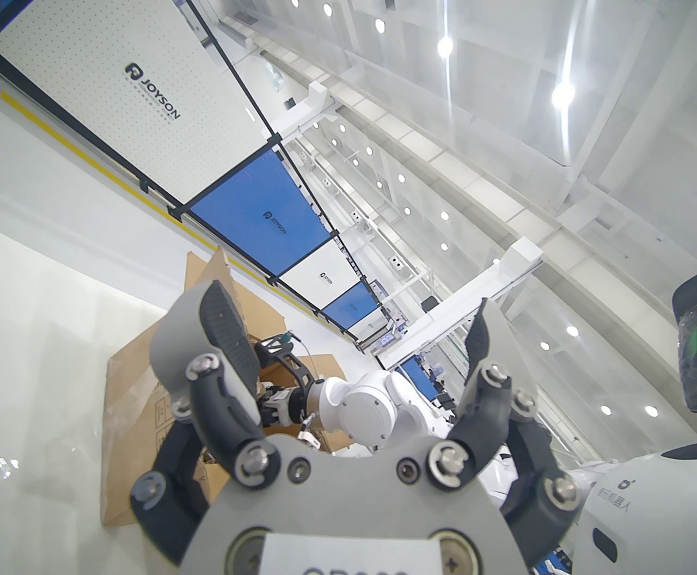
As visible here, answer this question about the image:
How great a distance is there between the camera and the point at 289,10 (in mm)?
7321

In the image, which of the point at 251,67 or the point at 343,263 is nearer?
the point at 343,263

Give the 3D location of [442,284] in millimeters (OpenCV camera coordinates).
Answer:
(2665, -85, 7991)

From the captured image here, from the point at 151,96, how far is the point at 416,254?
298.18 inches

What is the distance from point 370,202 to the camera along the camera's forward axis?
8.748m

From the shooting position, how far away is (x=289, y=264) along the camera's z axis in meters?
3.627

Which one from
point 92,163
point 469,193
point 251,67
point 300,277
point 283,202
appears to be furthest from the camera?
point 251,67

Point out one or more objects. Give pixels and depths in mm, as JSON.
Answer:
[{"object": "box", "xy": [136, 415], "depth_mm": 321}]

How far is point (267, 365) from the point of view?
0.395 metres

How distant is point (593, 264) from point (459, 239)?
3.164 metres

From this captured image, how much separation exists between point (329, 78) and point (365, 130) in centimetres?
201.1

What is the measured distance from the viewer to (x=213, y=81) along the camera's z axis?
175.1cm

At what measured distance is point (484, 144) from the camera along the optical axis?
17.744 ft

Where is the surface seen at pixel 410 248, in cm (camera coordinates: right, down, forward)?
(178.3, -128.1, 848.6)

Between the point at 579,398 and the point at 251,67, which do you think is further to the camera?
the point at 251,67

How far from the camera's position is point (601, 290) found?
14.665 feet

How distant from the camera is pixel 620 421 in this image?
583.8 cm

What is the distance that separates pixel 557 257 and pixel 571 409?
475.9 cm
